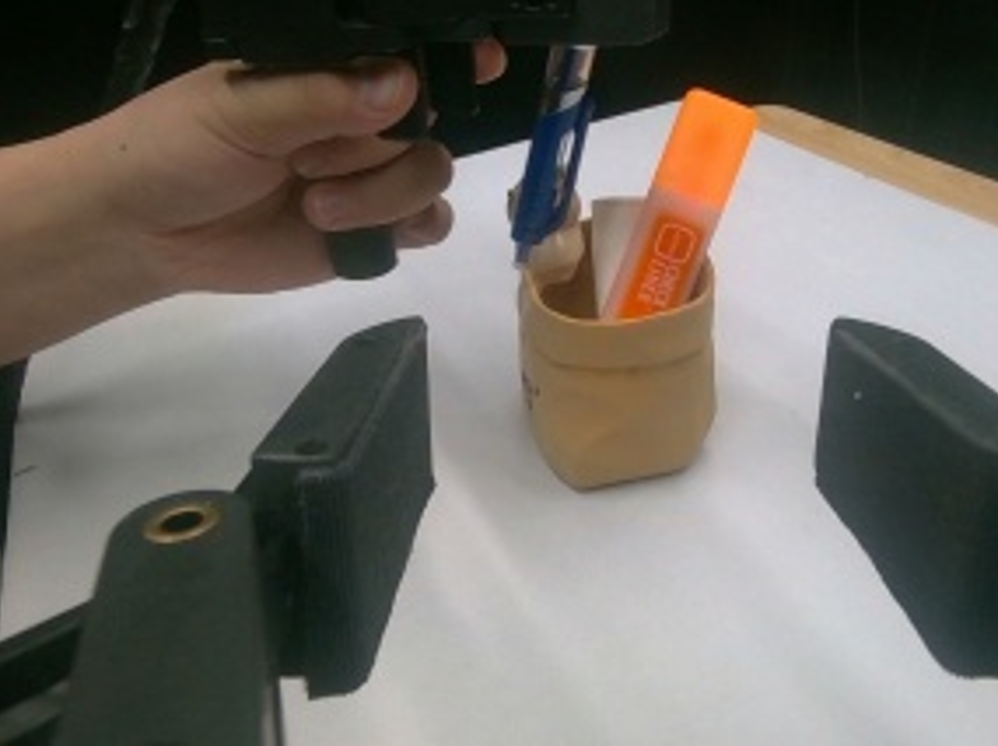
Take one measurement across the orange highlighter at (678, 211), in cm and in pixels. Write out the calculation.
Real size ≈ 2.6 cm
Opposite edges: (645, 199), (717, 227)
Size in the image = √((717 - 645)² + (227 - 199)²) = 77 px
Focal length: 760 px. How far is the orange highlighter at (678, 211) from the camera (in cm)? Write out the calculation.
Distance from the camera = focal length × real size / size in the image = 760 × 2.6 / 77 = 25.7 cm
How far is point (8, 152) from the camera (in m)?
0.250
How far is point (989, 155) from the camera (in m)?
1.458
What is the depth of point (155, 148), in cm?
23.0
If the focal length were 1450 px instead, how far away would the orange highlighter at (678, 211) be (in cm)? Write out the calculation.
Distance from the camera = focal length × real size / size in the image = 1450 × 2.6 / 77 = 49.0 cm
